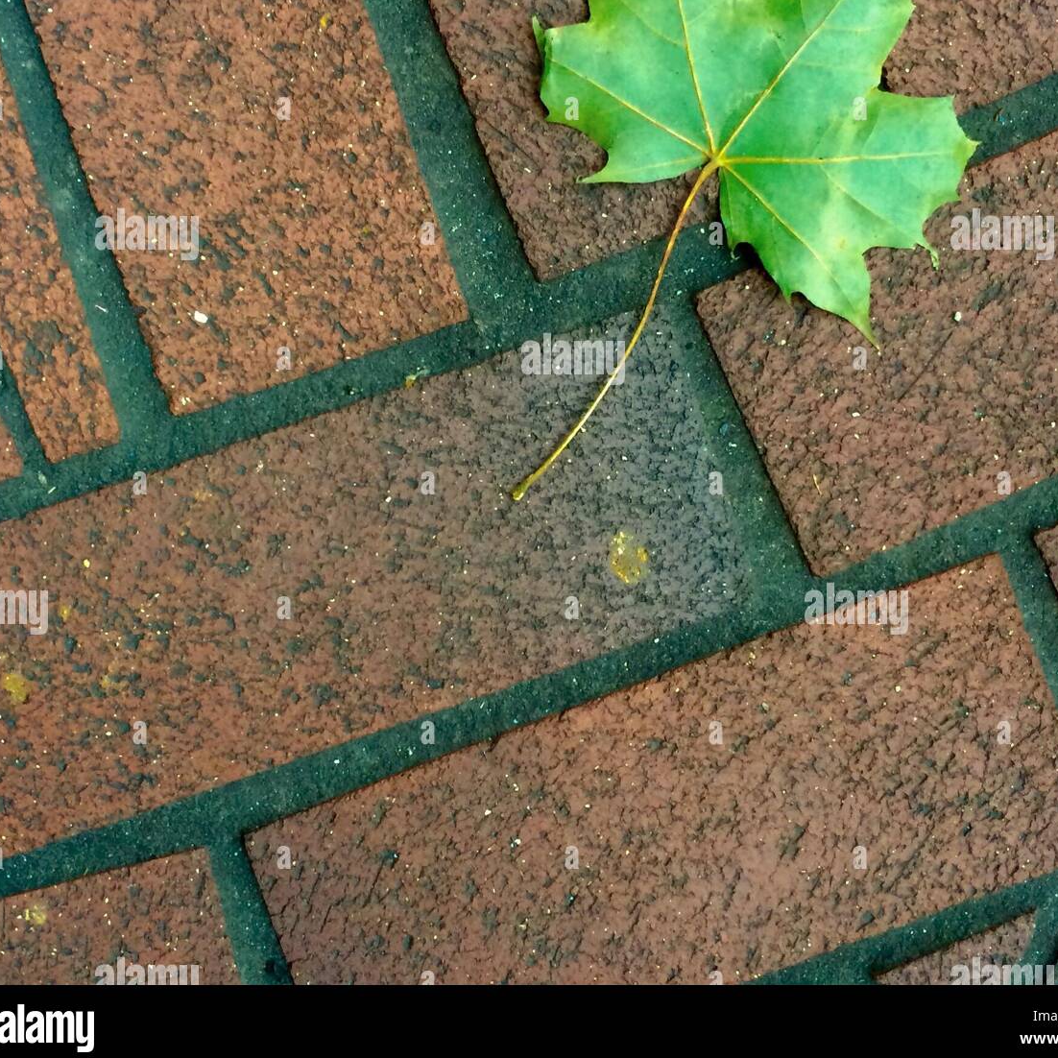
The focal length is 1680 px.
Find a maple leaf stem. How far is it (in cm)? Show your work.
Location: (633, 336)
Edge pixels: (517, 499), (718, 160)
Apparent size = √((718 − 517)² + (499 − 160)²) = 394 px
True size ≈ 9.8 cm
Depth = focal length × true size / apparent size = 1680 × 9.8 / 394 = 41.8 cm
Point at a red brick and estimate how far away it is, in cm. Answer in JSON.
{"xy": [705, 815], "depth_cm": 42.5}
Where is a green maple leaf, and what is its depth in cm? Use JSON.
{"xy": [762, 96], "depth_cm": 39.9}
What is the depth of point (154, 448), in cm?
42.1
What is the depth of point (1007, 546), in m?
0.426
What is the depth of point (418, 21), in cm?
41.8
